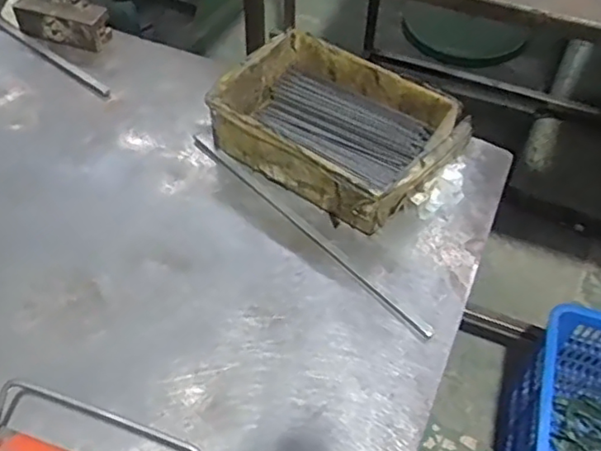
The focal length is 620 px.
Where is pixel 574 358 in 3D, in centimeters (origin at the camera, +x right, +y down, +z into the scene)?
(52.5, 25.6, 118.9)

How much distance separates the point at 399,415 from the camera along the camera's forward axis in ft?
1.802

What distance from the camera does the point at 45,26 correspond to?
0.840m

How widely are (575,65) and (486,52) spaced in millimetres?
349

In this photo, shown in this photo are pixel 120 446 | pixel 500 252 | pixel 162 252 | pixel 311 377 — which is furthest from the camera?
pixel 500 252

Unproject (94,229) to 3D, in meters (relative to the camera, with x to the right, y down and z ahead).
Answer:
(-0.218, 0.004, 0.657)

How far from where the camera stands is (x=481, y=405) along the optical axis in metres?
1.301

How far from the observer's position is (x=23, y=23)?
84.7 centimetres

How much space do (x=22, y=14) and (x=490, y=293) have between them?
3.857 ft

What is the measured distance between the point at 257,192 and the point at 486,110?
1313 mm

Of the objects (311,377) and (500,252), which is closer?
(311,377)

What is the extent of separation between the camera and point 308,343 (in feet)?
1.928

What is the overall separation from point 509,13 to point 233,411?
619 mm

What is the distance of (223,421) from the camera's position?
53.8 cm

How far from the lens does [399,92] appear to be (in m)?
0.721

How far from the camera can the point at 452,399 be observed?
4.232ft

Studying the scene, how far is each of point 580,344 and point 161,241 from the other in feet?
2.843

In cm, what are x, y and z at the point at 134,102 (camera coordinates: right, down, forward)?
(-21.1, -15.7, 78.9)

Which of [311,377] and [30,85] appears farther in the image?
[30,85]

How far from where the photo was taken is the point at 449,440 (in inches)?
48.79

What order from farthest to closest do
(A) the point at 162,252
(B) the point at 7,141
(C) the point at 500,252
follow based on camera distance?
(C) the point at 500,252 > (B) the point at 7,141 > (A) the point at 162,252

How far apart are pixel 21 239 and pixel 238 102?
281 mm

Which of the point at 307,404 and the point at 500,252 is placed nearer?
the point at 307,404
